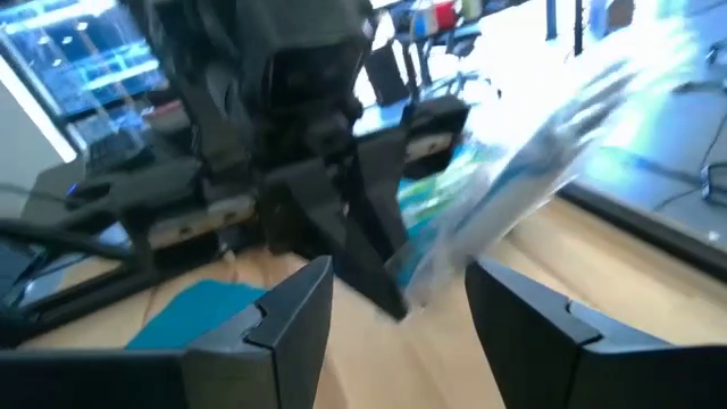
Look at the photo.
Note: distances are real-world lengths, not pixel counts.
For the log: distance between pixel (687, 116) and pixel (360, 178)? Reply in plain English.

Looks like 2712 mm.

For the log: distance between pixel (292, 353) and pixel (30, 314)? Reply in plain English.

Looks like 650 mm.

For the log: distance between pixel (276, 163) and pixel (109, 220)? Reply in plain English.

Looks like 665 mm.

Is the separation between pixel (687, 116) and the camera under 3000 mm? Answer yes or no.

yes

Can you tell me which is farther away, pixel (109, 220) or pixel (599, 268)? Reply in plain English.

I think pixel (109, 220).

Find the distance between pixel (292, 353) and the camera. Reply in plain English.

67 mm from the camera.

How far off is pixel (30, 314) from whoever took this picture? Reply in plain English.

Around 507 mm.

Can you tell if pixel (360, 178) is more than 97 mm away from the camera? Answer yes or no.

yes

